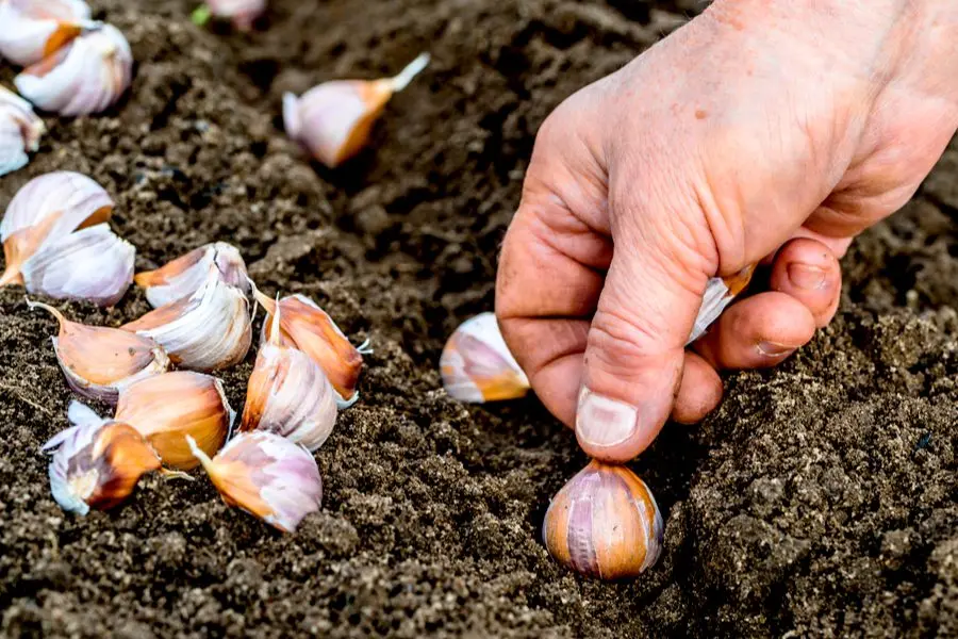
the garlic clove at (288, 394) grip opening:
22 millimeters.
the garlic clove at (288, 394) overall length:
34 millimeters.
the garlic clove at (288, 394) z distance from camera:
360 millimeters.
